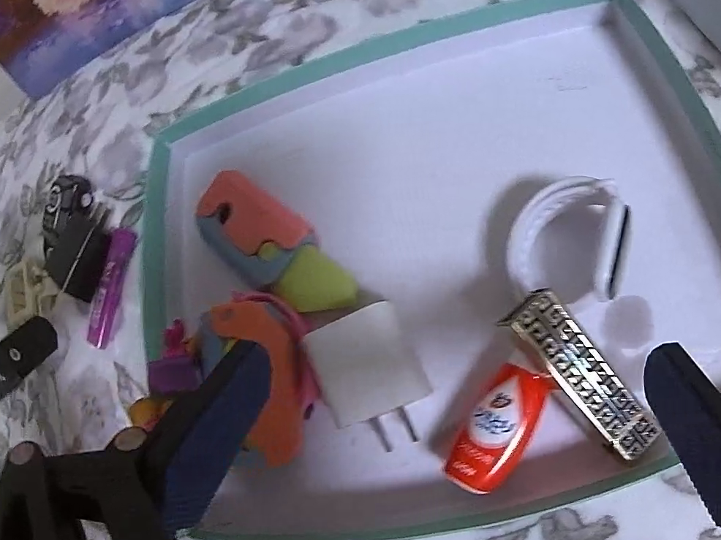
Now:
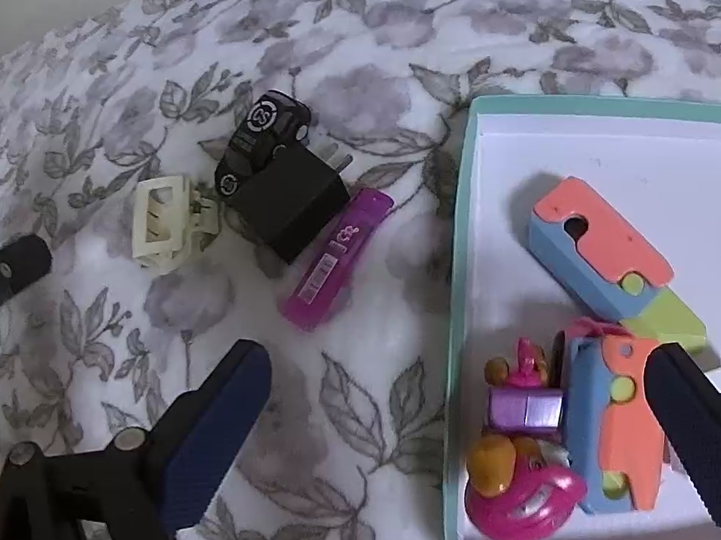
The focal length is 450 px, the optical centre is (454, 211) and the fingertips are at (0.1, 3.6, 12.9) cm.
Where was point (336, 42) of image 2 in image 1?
[108, 114]
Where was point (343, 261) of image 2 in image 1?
[110, 290]
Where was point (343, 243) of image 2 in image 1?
[108, 276]
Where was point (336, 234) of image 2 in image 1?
[105, 271]
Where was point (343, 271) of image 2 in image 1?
[113, 297]
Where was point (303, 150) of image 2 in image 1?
[83, 214]
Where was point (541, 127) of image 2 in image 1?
[221, 133]
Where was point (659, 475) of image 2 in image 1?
[302, 426]
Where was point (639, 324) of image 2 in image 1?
[280, 286]
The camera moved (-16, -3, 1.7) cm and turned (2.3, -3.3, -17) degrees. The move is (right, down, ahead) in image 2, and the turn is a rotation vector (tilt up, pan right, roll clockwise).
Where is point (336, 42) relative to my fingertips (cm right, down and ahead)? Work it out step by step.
In image 1: (108, 114)
Lens distortion: too large to triangulate
Estimated depth ~ 30.0 cm
Right of the camera ~ -8.5 cm
Down from the camera ~ -12.1 cm
From the fingertips = (right, down, depth) - fingertips = (-8.5, -12.1, 30.0) - (0.1, 3.6, 12.9) = (-8.6, -15.7, 17.1) cm
Between the fingers? no
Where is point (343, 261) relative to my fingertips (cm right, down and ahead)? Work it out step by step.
In image 1: (110, 290)
Lens distortion: too large to triangulate
Estimated depth ~ 21.6 cm
Right of the camera ~ -5.5 cm
Down from the camera ~ 2.5 cm
From the fingertips = (right, down, depth) - fingertips = (-5.5, 2.5, 21.6) - (0.1, 3.6, 12.9) = (-5.6, -1.1, 8.7) cm
Between the fingers? no
